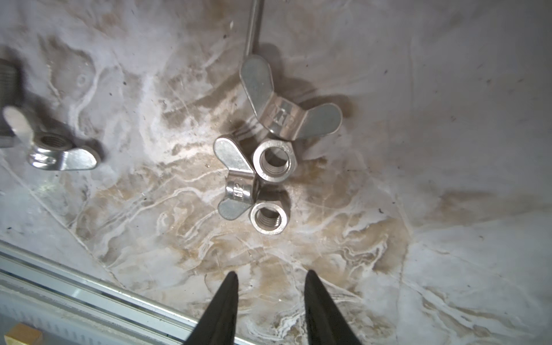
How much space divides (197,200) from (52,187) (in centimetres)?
12.3

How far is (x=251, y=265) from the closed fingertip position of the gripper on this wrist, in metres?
0.07

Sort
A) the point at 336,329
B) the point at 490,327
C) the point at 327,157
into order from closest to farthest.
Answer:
the point at 336,329 < the point at 327,157 < the point at 490,327

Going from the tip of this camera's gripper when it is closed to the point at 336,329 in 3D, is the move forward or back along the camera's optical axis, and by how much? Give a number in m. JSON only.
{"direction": "back", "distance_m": 0.033}

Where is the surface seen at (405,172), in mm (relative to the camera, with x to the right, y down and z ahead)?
(76, 0, 110)

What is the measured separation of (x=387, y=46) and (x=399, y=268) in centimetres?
13.2

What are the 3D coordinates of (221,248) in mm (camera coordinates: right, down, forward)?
(-40, 57, 152)

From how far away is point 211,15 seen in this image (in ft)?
0.31

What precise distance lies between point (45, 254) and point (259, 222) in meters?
0.23

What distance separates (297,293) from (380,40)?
169mm

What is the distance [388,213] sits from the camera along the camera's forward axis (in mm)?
121

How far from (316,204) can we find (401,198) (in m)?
0.05

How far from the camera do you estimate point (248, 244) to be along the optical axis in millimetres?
147

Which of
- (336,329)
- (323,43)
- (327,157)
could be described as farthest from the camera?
(327,157)

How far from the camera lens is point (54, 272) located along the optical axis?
0.652 feet

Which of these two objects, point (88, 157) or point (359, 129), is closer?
point (359, 129)

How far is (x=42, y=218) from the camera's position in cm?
16.9

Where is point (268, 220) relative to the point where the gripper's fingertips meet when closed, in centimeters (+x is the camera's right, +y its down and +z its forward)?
(-0.1, -2.0, 3.7)

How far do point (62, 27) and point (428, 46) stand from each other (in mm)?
189

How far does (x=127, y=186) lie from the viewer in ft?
0.47

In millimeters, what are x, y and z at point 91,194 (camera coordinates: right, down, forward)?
(-140, 17, 150)

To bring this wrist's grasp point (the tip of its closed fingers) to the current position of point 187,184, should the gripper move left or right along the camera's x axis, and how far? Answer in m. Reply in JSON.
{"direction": "left", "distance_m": 0.058}

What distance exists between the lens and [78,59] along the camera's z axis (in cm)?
11.3

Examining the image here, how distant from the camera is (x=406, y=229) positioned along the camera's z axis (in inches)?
4.88

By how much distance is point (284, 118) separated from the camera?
0.09 m

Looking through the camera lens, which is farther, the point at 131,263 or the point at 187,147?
the point at 131,263

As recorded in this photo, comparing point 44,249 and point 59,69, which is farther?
point 44,249
